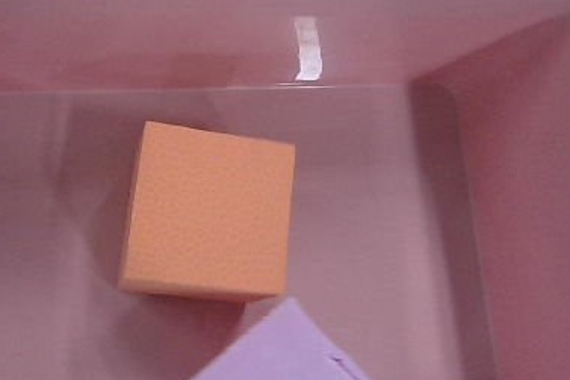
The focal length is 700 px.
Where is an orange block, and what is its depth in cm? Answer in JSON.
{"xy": [212, 193], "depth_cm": 27.6}
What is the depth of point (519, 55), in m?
0.329
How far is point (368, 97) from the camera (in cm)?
36.5
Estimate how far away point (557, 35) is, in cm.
30.9
